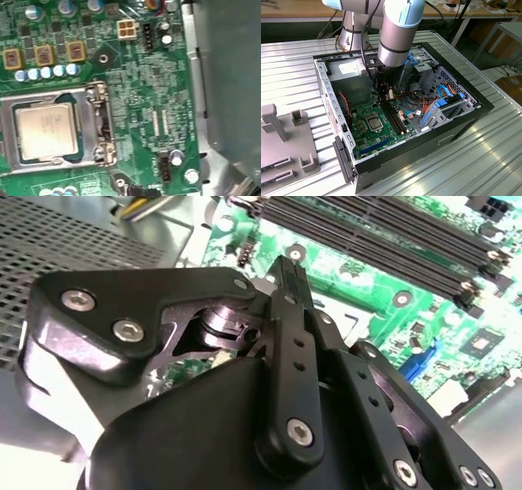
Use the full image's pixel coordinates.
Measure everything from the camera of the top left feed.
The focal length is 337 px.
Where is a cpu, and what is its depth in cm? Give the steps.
Position in the image: (47, 130)
Edges: (18, 135), (76, 127)
Size in the image = √((76 - 18)² + (135 - 127)²) = 59 px
Physical size ≈ 3.5 cm
Distance from the camera = focal length · physical size / size in the image = 337 · 3.5 / 59 = 20.0 cm
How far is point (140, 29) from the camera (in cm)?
19.9
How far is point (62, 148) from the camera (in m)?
0.198
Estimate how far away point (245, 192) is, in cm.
19.4
